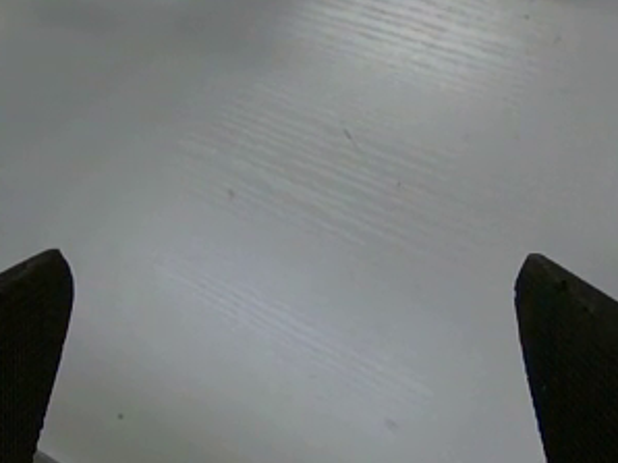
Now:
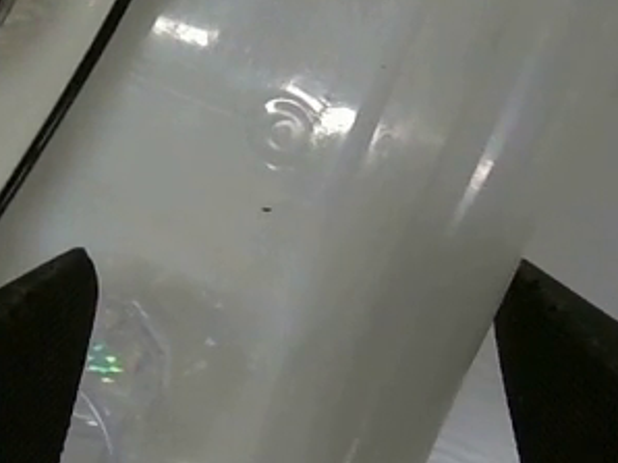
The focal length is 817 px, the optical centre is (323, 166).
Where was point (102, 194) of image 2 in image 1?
out of view
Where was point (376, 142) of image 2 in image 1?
out of view
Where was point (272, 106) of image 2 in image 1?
out of view
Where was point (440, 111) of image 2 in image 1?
out of view
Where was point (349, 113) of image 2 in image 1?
out of view
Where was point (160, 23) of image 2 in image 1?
out of view
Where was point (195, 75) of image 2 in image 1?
out of view
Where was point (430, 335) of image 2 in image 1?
out of view
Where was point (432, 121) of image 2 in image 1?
out of view
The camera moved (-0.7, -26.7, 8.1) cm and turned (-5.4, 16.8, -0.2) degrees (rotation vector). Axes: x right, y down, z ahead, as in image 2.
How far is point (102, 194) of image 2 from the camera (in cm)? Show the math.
Same point in image 1: out of view, so can't triangulate
Estimated depth ≈ 25.6 cm
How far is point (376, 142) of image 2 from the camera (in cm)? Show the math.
Same point in image 1: out of view, so can't triangulate
Estimated depth ≈ 24.7 cm
